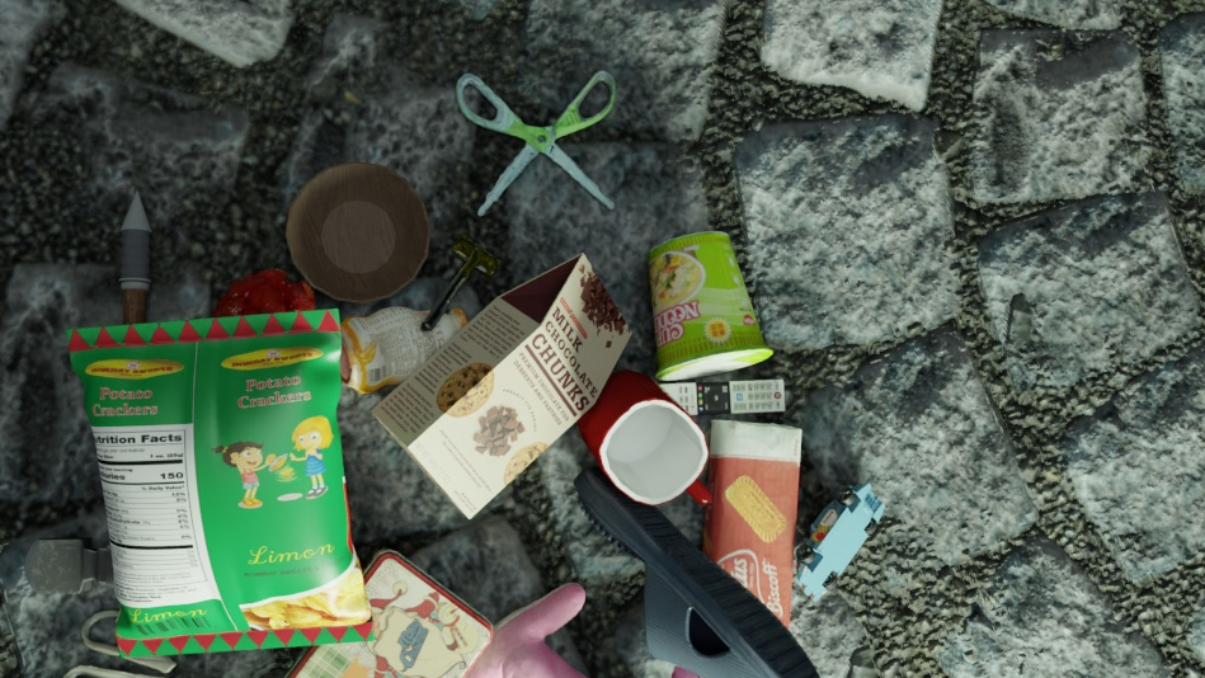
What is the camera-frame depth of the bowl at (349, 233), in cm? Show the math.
Edge pixels: (286, 233), (429, 233)
Physical size across the view ≈ 11.8 cm
Size in pixels = 429 - 286 = 143 px
Focal length ≈ 1170 px
Depth = focal length * physical size / size in pixels = 1170 * 11.8 / 143 = 96.5 cm
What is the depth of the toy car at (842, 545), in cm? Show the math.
Edge pixels: (870, 484), (797, 589)
Physical size across the view ≈ 11.0 cm
Size in pixels = sqrt((870 - 797)^2 + (589 - 484)^2) = 128 px
Depth = focal length * physical size / size in pixels = 1170 * 11.0 / 128 = 100.5 cm
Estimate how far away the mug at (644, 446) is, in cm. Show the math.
Edge pixels: (598, 398), (708, 503)
Physical size across the view ≈ 12.4 cm
Size in pixels = sqrt((708 - 598)^2 + (503 - 398)^2) = 152 px
Depth = focal length * physical size / size in pixels = 1170 * 12.4 / 152 = 95.4 cm
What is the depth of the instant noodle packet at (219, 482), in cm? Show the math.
Edge pixels: (201, 319), (237, 647)
Physical size across the view ≈ 24.1 cm
Size in pixels = sqrt((237 - 201)^2 + (647 - 319)^2) = 330 px
Depth = focal length * physical size / size in pixels = 1170 * 24.1 / 330 = 85.4 cm
